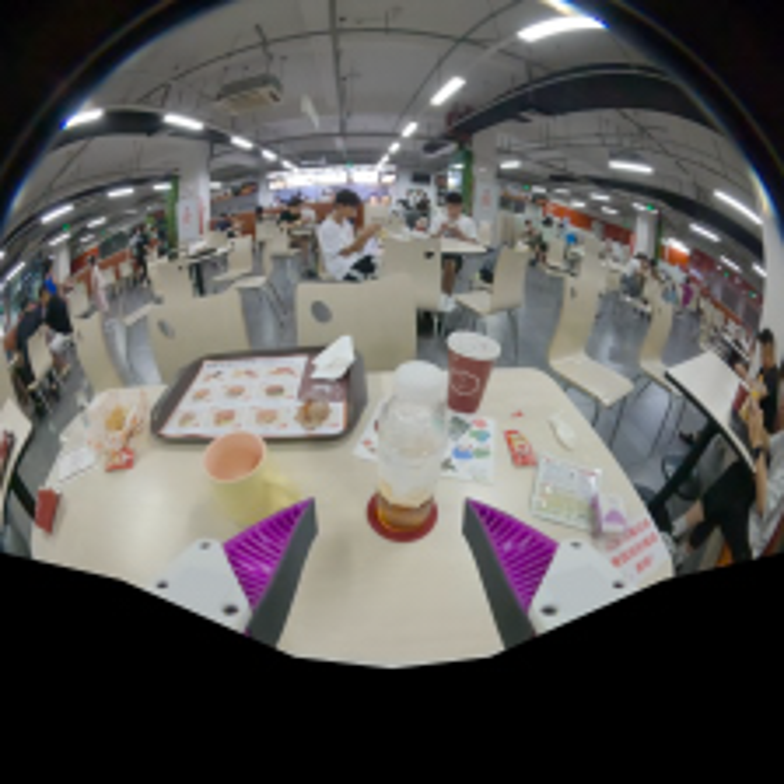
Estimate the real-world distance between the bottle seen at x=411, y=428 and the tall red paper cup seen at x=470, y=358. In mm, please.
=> 250 mm
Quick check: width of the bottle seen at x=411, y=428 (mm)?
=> 60 mm
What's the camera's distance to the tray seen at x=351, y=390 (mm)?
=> 545 mm
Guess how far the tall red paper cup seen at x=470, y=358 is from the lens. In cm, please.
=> 46.9 cm
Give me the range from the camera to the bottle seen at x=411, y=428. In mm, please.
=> 258 mm
